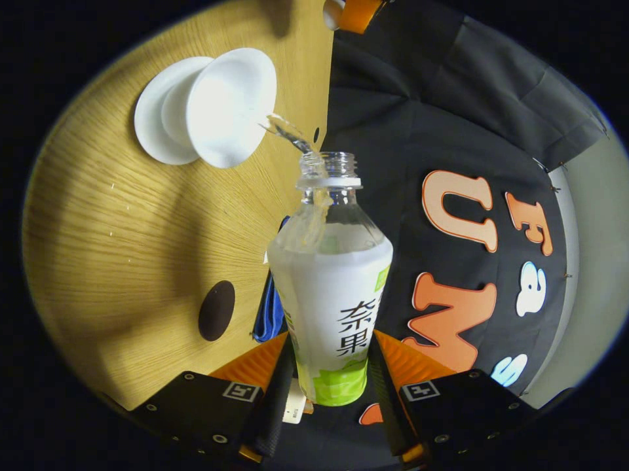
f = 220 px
Q: Of the surface at 175,213 and the surface at 428,363, which sits deeper in the scene? Format: JSON
A: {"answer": "surface at 175,213"}
Q: Of the surface at 183,282 and the surface at 352,228, which sits deeper in the scene? Format: JSON
A: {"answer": "surface at 183,282"}
Q: Of the surface at 327,166 and the surface at 477,129, which sits deeper in the scene? Format: JSON
A: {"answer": "surface at 477,129"}
Q: Using depth, how far is the surface at 175,213 from the surface at 428,363? (in mm) A rough figure will do. Format: JSON
A: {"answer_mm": 210}
Q: the depth at the surface at 247,290? (in mm) A rough figure will do. Format: JSON
A: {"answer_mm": 339}
Q: In three-dimensional space, how far apart are the surface at 352,228 and the surface at 247,290? (in mm) A rough figure will do. Format: JSON
A: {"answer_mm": 309}
Q: How far is the surface at 477,129 located from the surface at 183,282? (in mm) A rough figure will do. Format: JSON
A: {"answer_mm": 1034}
